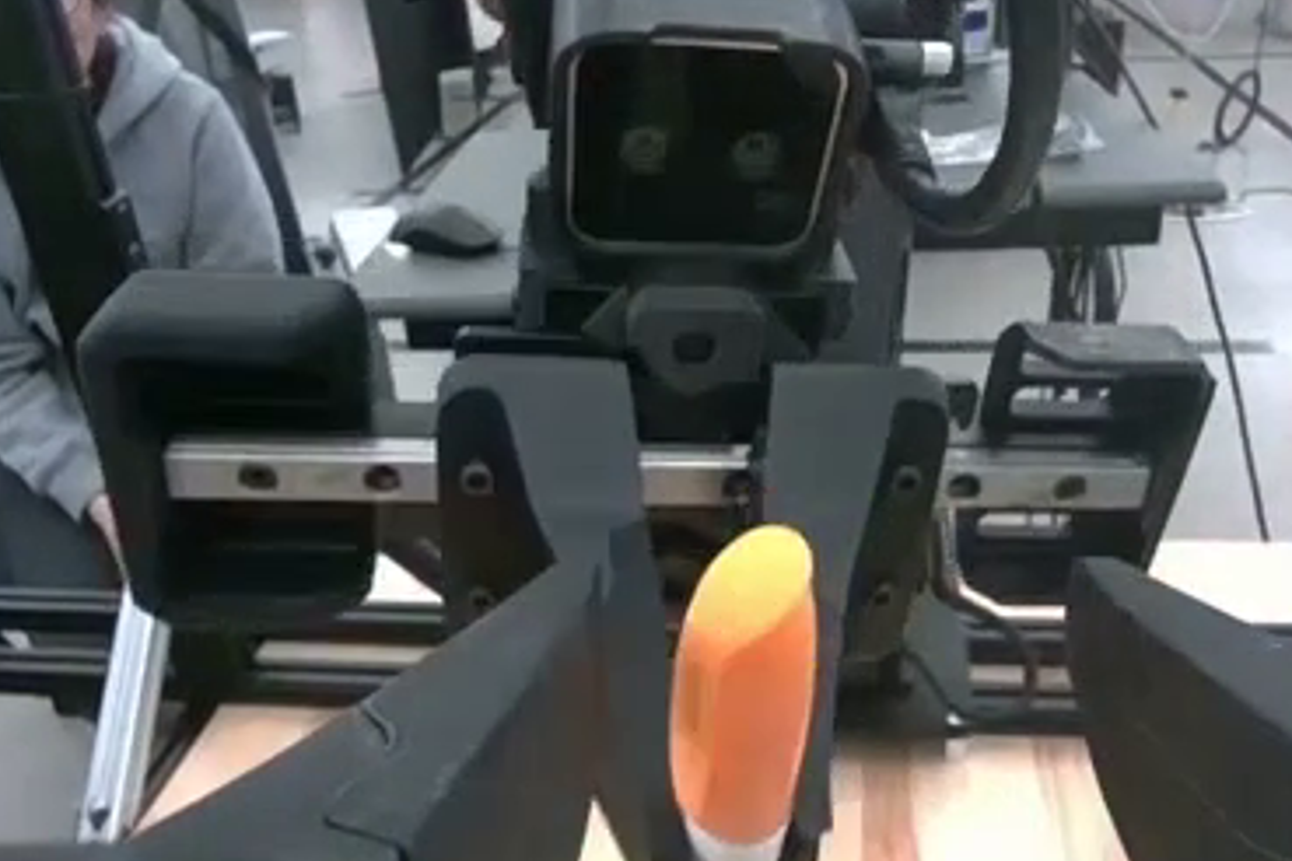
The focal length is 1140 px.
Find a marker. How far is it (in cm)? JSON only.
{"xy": [740, 712], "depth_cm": 11.2}
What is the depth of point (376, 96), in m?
4.645
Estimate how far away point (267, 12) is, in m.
4.827
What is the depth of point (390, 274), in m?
1.060
